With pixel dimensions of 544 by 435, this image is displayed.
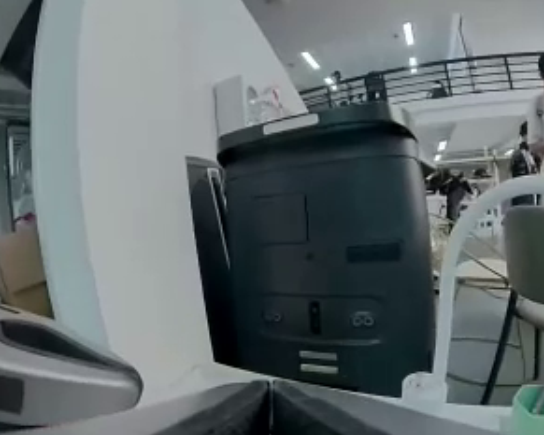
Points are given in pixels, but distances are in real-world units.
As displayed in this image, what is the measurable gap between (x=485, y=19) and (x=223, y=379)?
6.410 meters

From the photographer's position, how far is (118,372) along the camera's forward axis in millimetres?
126

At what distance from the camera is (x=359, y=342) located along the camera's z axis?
23.95 inches

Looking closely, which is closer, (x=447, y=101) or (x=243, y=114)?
(x=243, y=114)

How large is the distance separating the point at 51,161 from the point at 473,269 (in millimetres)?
1497

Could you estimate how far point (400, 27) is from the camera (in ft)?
14.856

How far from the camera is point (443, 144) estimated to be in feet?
17.009

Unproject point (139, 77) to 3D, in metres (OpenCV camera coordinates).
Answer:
(-0.246, -0.265, 0.472)

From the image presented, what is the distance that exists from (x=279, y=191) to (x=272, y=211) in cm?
5.4

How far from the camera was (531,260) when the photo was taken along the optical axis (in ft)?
1.924

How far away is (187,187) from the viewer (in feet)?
1.880

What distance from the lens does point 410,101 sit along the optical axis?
4.664 meters

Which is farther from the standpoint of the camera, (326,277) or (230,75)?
(230,75)

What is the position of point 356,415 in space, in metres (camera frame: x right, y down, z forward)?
(0.026, 0.060, 0.071)

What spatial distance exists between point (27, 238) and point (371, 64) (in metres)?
6.397

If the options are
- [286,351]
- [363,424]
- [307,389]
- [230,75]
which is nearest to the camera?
[363,424]

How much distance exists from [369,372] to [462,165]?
5.380 m

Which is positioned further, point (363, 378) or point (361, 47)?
point (361, 47)

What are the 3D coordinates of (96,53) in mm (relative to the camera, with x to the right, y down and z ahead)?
(-292, -281, 394)

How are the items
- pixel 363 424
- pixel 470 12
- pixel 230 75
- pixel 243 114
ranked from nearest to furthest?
pixel 363 424
pixel 243 114
pixel 230 75
pixel 470 12

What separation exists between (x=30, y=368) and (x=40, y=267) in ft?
4.540

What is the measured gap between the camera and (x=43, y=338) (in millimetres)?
142

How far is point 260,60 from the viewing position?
2767 mm
